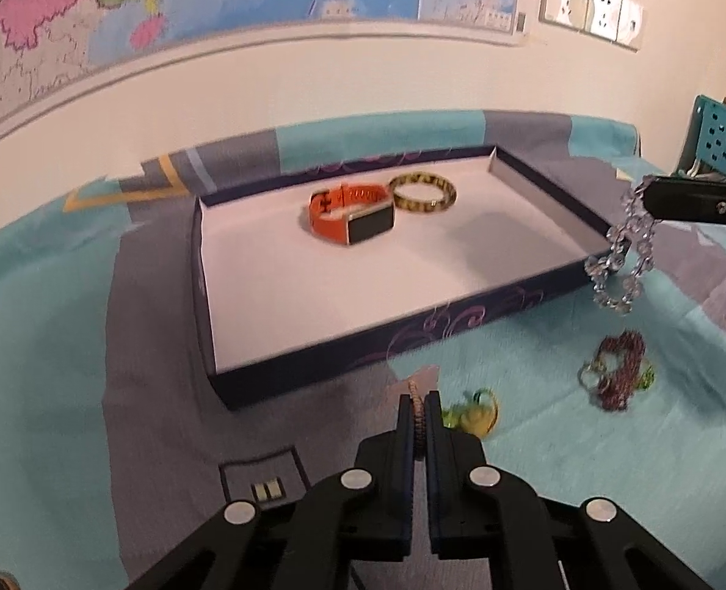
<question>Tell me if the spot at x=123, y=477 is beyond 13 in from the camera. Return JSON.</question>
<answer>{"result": false}</answer>
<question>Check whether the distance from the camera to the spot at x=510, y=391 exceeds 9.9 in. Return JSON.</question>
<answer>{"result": false}</answer>
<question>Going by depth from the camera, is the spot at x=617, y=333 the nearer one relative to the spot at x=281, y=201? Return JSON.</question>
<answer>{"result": true}</answer>
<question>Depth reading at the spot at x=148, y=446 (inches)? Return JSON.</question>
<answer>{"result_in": 6.3}</answer>
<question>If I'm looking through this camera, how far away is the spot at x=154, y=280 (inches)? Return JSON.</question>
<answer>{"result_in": 9.9}</answer>
